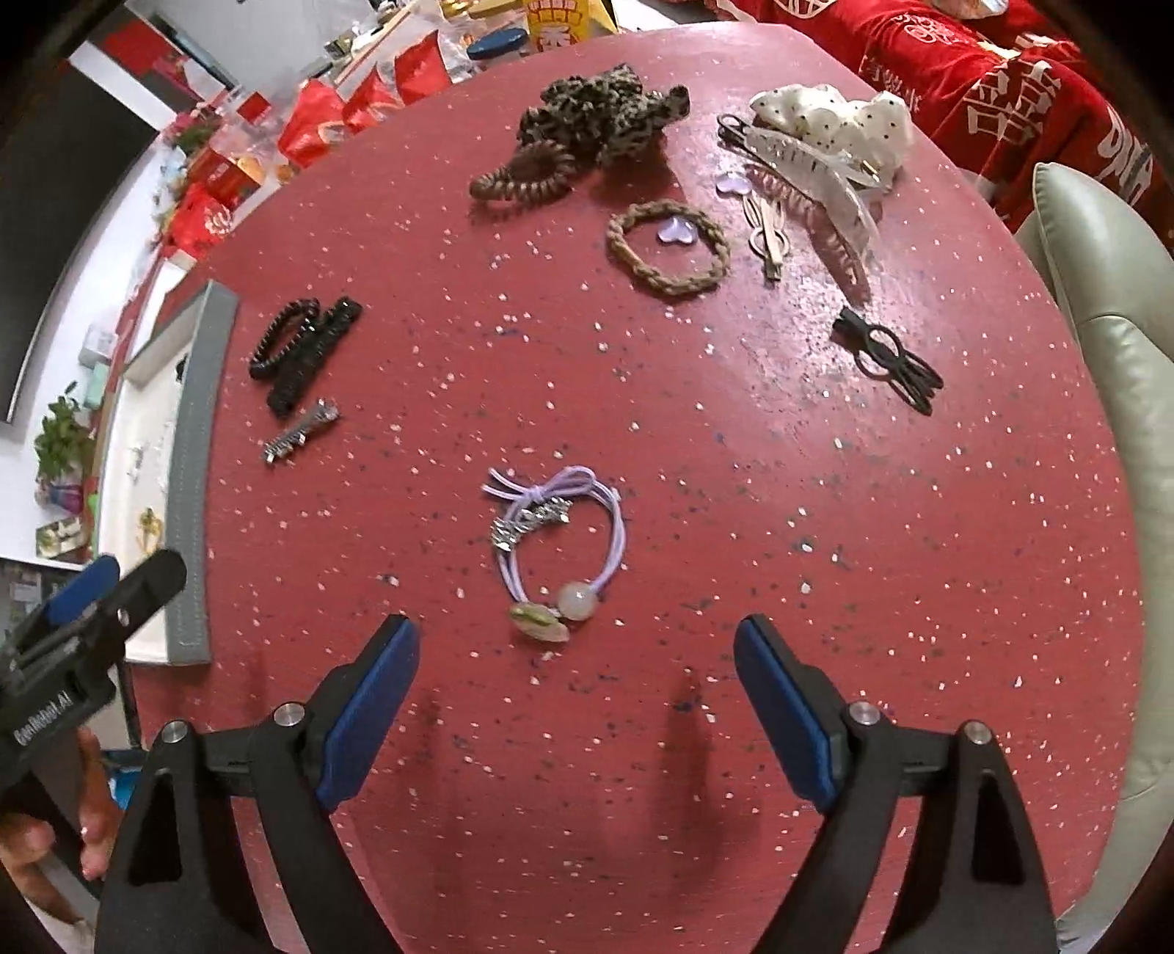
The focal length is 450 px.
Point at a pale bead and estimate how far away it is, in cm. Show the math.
Position in the image: (536, 621)
Opposite edges: (509, 613), (568, 631)
Size in the image = √((568 - 509)² + (631 - 613)²) = 62 px
Real size ≈ 2.1 cm
Distance = focal length · real size / size in the image = 450 · 2.1 / 62 = 15.2 cm
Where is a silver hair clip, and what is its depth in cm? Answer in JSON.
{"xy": [323, 412], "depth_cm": 20.3}
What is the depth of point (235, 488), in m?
0.226
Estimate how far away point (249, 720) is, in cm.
19.5
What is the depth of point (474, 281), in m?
0.203
